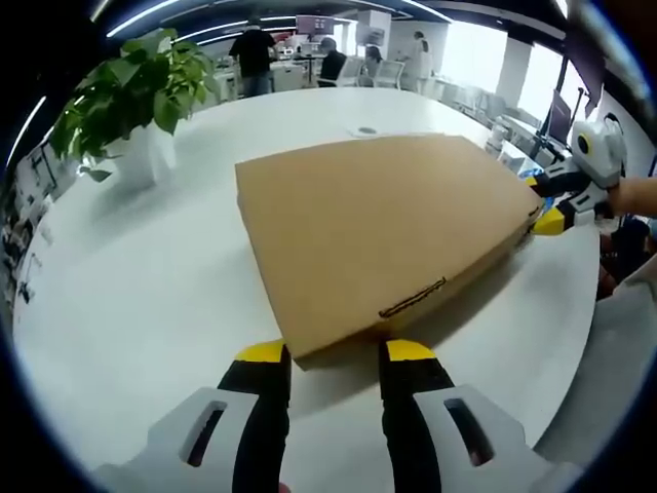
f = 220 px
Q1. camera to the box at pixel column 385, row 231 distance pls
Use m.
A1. 0.115 m.

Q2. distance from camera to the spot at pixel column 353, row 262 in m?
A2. 0.102 m.

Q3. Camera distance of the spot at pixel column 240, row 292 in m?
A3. 0.184 m.

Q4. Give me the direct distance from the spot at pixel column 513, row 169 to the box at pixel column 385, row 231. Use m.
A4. 0.467 m.

